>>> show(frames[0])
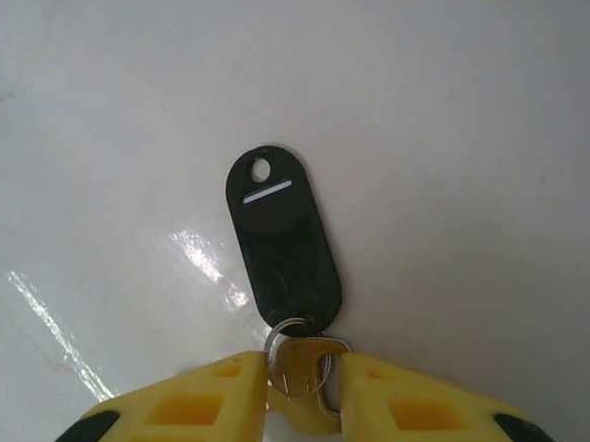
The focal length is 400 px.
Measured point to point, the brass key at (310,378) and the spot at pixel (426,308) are 3.2 cm apart.
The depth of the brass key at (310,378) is 9.5 cm.
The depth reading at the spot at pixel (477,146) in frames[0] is 8.6 cm.
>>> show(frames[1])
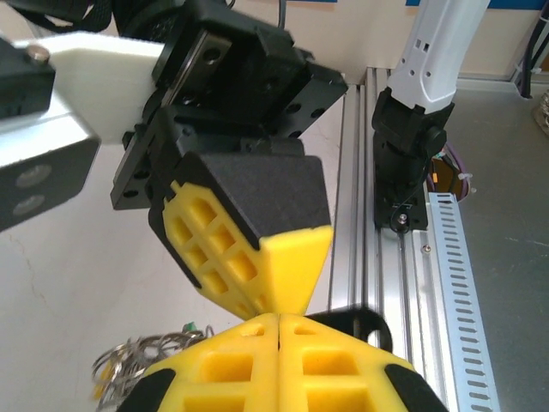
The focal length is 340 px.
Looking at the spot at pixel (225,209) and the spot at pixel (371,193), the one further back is the spot at pixel (371,193).
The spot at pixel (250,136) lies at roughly 13.5 cm from the camera.
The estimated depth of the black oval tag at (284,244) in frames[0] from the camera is 9.9 cm.
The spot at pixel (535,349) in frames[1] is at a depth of 36.1 cm.
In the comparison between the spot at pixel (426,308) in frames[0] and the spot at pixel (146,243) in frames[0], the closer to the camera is the spot at pixel (426,308) in frames[0].
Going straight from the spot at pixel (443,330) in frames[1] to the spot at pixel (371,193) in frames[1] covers 20.9 cm.
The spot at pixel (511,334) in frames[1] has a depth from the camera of 37.1 cm.
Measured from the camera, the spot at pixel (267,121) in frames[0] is 10.3 cm away.
